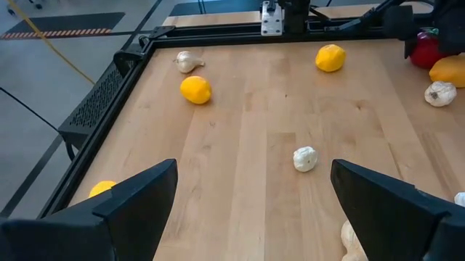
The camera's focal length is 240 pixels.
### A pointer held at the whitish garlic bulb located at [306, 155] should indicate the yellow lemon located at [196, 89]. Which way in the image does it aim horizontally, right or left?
left

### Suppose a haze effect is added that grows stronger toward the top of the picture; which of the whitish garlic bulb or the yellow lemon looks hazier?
the yellow lemon

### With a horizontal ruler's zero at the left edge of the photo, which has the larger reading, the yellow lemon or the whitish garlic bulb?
the whitish garlic bulb

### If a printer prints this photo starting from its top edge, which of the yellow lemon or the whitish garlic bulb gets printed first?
the yellow lemon

